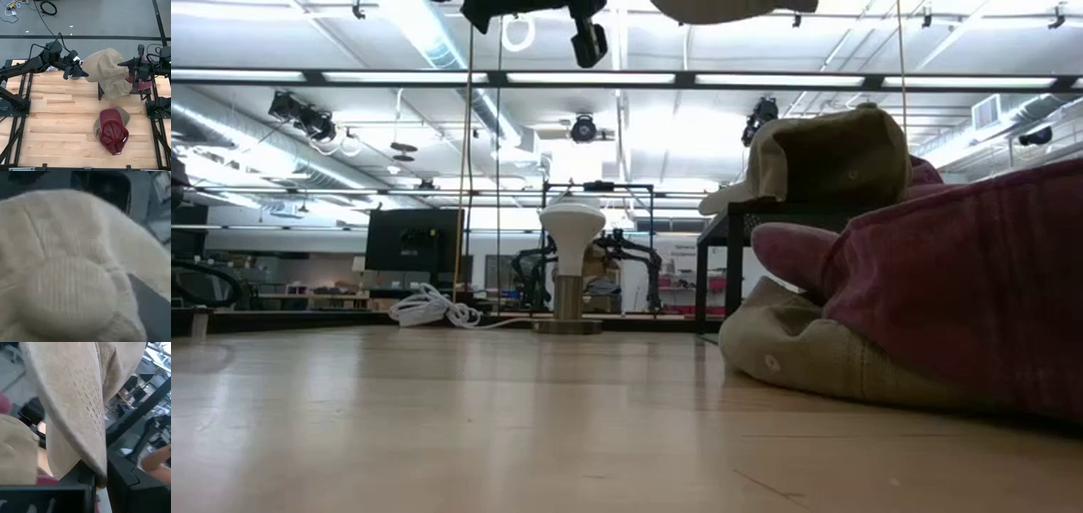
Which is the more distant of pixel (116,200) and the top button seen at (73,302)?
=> pixel (116,200)
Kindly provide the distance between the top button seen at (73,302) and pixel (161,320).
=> 0.7 in
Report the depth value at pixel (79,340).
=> 2.6 in
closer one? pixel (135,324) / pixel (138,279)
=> pixel (135,324)
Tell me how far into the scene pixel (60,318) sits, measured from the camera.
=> 2.8 in
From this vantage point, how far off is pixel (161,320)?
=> 3.0 in
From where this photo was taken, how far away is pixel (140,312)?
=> 3.1 in
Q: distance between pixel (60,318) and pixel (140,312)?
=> 0.7 in
